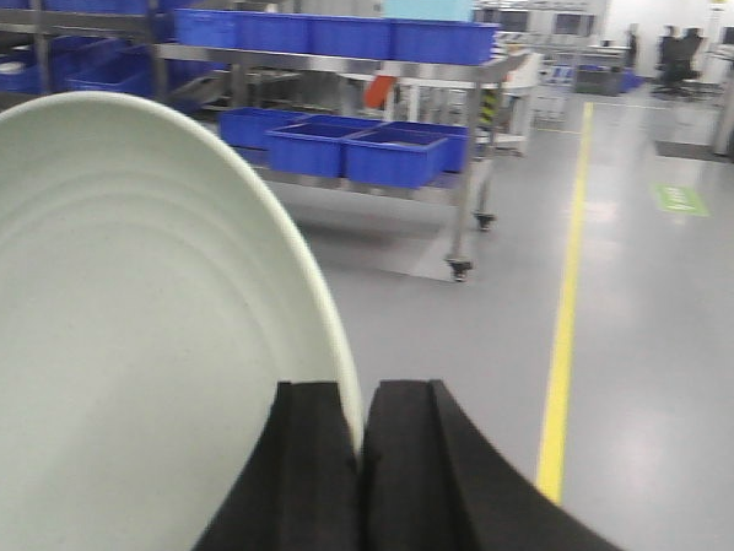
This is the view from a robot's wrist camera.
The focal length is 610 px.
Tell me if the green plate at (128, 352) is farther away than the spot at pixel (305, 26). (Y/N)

N.

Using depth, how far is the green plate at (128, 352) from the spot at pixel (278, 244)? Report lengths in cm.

Approx. 5.8 cm.

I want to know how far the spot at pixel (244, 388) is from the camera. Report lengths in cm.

Approx. 15.1 cm.

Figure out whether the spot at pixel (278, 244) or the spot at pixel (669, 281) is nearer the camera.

The spot at pixel (278, 244).

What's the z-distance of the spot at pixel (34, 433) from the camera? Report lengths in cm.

Approx. 17.3 cm.

